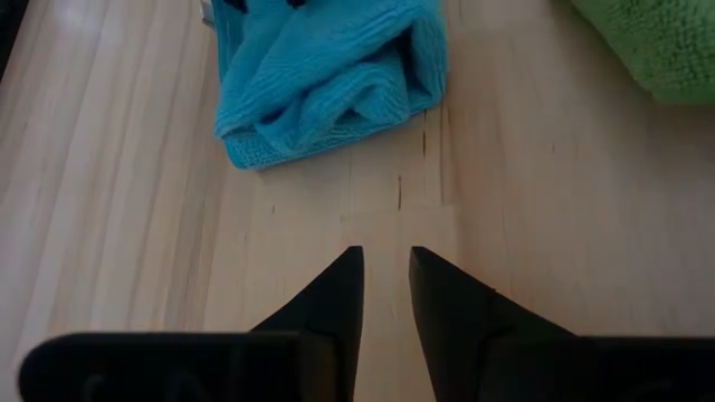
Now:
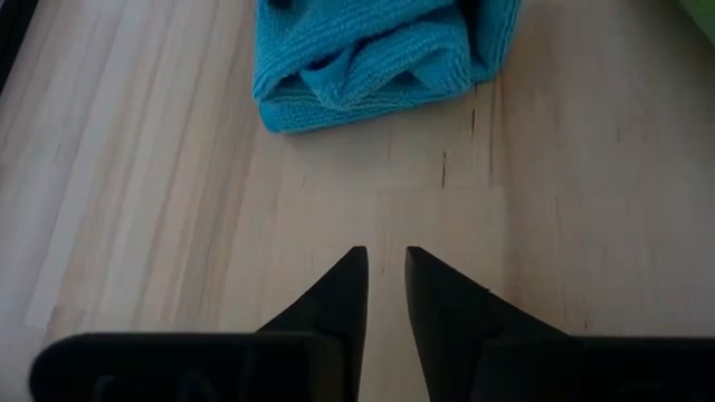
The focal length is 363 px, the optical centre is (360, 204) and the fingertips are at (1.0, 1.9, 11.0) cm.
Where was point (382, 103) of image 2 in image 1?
[336, 135]
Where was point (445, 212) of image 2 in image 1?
[403, 231]
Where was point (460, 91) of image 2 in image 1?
[401, 119]
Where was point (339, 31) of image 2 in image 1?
[279, 85]
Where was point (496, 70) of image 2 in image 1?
[440, 97]
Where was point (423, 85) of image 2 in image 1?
[366, 118]
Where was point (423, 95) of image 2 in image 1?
[371, 125]
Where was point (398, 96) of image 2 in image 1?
[347, 128]
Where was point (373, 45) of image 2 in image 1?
[313, 93]
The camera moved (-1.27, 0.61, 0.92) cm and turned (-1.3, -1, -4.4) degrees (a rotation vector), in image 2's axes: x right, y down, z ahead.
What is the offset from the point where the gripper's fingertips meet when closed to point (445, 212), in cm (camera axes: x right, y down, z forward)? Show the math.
In image 1: (403, 231)
Lens distortion: small
Corrected for the turn = (403, 231) rotated by (1.3, 1, 4.4) degrees = (407, 226)
Parallax in x = 407 − 445 = -38 px
Pixels from centre = 407 − 360 = 47 px
Depth = (focal length × move right − pixels from centre × move ahead) ÷ parallax = (363 × (-1.27) − 47 × 0.92) ÷ (-38) = (-461.01 − 43.24) ÷ (-38) = -504.25 ÷ (-38) = 13.3 cm
Right of the camera = (x − centre x) × depth ÷ focal length = (445 − 360) × 13.3 ÷ 363 = 3.1 cm
Down from the camera = (y − centre y) × depth ÷ focal length = (212 − 204) × 13.3 ÷ 363 = 0.3 cm
Offset = (right, down, depth) − fingertips = (3.1, 0.3, 13.3) − (1.0, 1.9, 11.0) = (2.1, -1.6, 2.3) cm
Is that point where the fingertips would close? no
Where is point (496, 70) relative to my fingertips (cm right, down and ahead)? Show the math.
In image 1: (440, 97)
Lens distortion: small
Corrected for the turn = (440, 97) rotated by (1.3, 1, 4.4) degrees = (456, 94)
Parallax in x = 456 − 496 = -40 px
Pixels from centre = 456 − 360 = 96 px
Depth = (focal length × move right − pixels from centre × move ahead) ÷ parallax = (363 × (-1.27) − 96 × 0.92) ÷ (-40) = (-461.01 − 88.32) ÷ (-40) = -549.33 ÷ (-40) = 13.7 cm
Right of the camera = (x − centre x) × depth ÷ focal length = (496 − 360) × 13.7 ÷ 363 = 5.1 cm
Down from the camera = (y − centre y) × depth ÷ focal length = (70 − 204) × 13.7 ÷ 363 = -5.1 cm
Offset = (right, down, depth) − fingertips = (5.1, -5.1, 13.7) − (1.0, 1.9, 11.0) = (4.1, -7.0, 2.7) cm
Is that point where the fingertips would close? no
